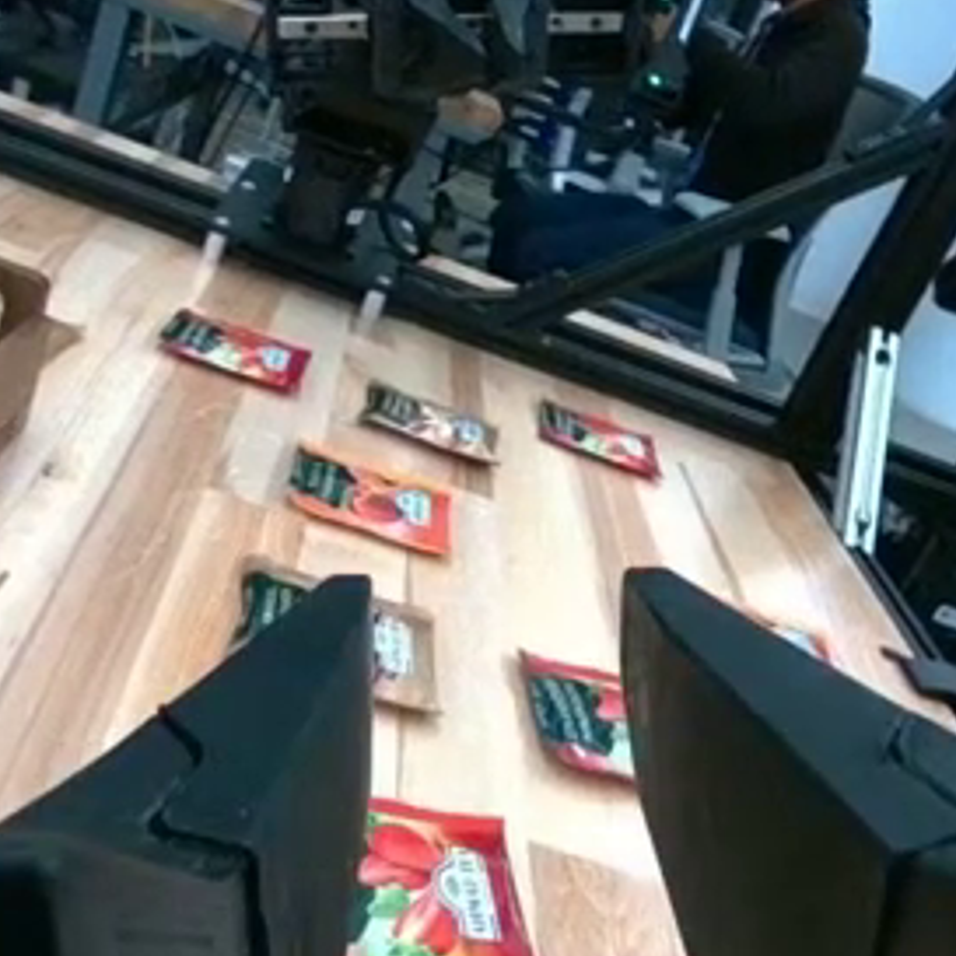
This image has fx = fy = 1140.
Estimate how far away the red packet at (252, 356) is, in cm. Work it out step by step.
Actual span ≈ 7.5 cm
Edge pixels: (165, 328), (301, 372)
Apparent span = √((301 − 165)² + (372 − 328)²) = 143 px
Distance = focal length × actual span ÷ apparent span = 1140 × 7.5 ÷ 143 = 59.8 cm
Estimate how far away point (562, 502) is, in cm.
58.7
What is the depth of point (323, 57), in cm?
55.9
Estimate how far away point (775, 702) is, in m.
0.08
